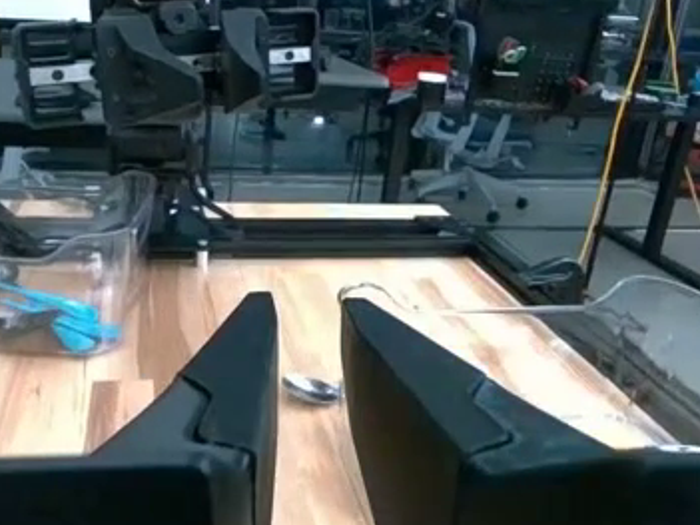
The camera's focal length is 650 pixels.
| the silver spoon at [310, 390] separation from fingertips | 37 cm |
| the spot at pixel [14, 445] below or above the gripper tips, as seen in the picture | below |
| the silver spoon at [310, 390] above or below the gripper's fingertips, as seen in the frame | below |
